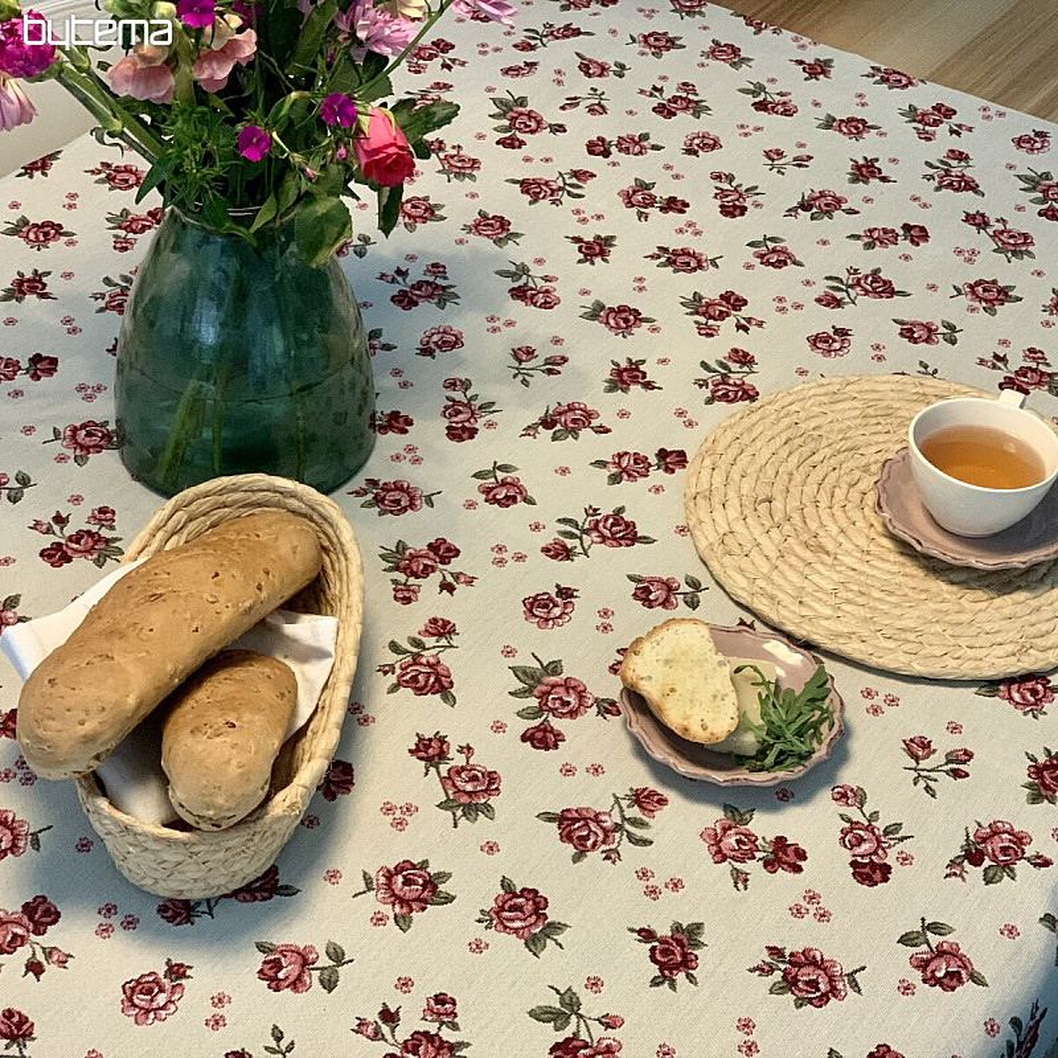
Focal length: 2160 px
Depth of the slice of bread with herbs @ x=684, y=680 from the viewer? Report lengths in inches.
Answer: 56.9 inches from the camera.
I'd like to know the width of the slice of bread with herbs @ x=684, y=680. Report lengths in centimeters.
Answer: The slice of bread with herbs @ x=684, y=680: about 5.9 centimeters.
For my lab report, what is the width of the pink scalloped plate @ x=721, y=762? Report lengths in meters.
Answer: 0.133 meters or so.
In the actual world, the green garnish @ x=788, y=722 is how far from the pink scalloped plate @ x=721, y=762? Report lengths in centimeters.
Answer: About 5.3 centimeters.
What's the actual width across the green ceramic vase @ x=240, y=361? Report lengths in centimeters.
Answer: It measures about 20.5 centimeters.
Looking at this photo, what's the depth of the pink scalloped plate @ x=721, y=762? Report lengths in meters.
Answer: Close to 1.450 meters.
